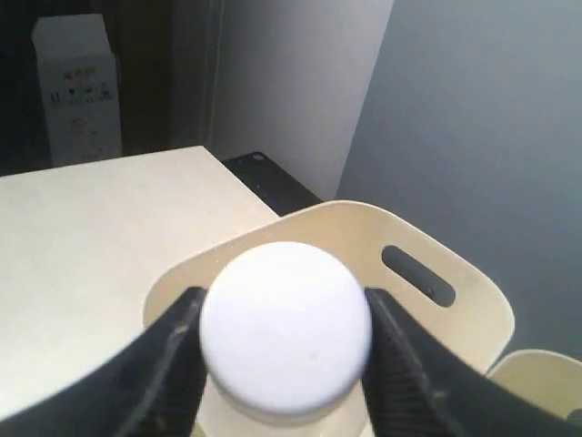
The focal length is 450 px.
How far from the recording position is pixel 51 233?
498 millimetres

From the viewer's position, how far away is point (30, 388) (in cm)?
35.2

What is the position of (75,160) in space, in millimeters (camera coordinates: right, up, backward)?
(-633, 115, -1331)

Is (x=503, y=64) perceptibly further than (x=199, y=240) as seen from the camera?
Yes

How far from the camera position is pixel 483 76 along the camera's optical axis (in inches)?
25.12

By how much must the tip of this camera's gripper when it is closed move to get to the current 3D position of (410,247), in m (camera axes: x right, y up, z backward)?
(0.103, -0.008, -0.262)

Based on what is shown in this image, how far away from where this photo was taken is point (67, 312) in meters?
0.417

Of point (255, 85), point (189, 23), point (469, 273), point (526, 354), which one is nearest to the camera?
point (526, 354)

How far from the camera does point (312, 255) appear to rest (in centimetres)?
11.1

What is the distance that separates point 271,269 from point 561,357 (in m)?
0.275

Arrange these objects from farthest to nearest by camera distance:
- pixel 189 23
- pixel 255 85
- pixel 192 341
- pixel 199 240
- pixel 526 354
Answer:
pixel 189 23 > pixel 255 85 > pixel 199 240 > pixel 526 354 > pixel 192 341

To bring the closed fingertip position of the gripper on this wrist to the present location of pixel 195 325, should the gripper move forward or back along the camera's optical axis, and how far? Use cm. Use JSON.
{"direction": "back", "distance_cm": 2.2}

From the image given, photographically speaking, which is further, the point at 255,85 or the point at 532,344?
the point at 255,85

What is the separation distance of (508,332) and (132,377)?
11.27 inches

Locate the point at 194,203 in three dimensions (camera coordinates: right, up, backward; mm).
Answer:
(-126, -5, -592)

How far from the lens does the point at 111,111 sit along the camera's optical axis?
132.1cm

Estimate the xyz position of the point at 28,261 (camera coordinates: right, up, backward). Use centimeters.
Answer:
(-26.5, -6.3, -45.9)

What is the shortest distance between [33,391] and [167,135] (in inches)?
57.97

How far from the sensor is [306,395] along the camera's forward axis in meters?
0.070

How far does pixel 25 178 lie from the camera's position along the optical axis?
1.875 ft

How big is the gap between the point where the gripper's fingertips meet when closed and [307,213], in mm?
252

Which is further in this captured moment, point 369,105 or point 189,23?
point 189,23

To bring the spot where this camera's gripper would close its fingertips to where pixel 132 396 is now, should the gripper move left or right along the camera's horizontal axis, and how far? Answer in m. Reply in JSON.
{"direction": "left", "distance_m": 0.024}

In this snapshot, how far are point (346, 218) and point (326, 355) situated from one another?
31.5 cm

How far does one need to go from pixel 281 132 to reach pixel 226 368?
108.4cm

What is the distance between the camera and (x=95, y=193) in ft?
1.878
